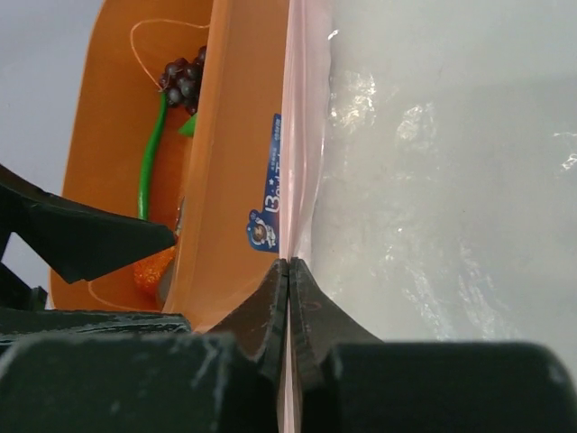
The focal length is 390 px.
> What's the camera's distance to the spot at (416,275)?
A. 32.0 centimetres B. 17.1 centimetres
A
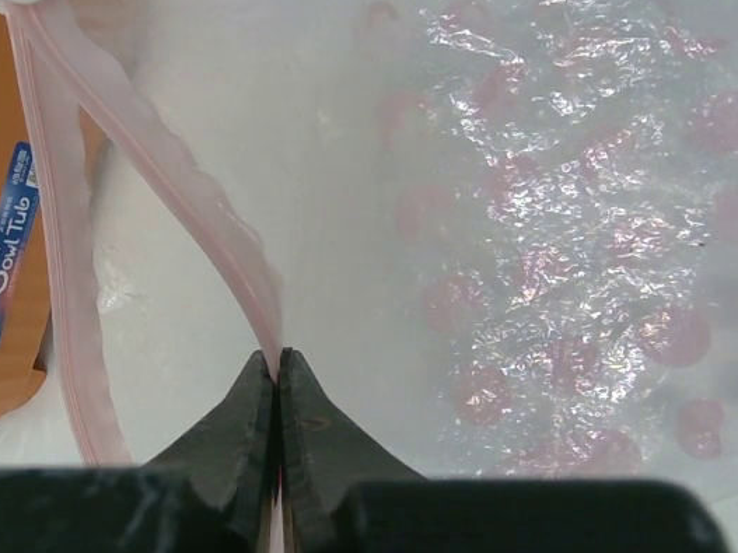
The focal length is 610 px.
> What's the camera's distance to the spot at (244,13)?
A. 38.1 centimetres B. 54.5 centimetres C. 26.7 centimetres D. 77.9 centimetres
A
